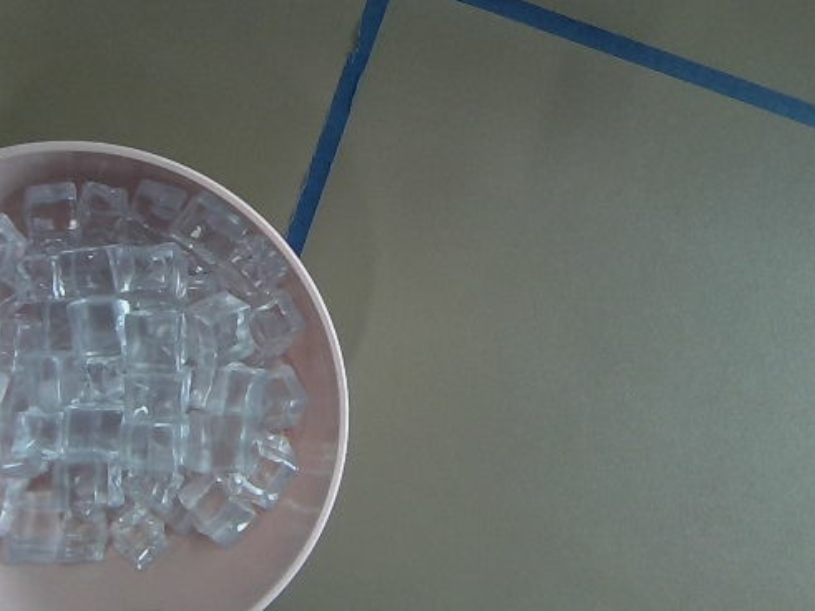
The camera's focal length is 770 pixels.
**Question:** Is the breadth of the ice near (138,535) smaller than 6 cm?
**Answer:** Yes.

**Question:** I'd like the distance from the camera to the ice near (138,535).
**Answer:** Maybe 0.339 m.

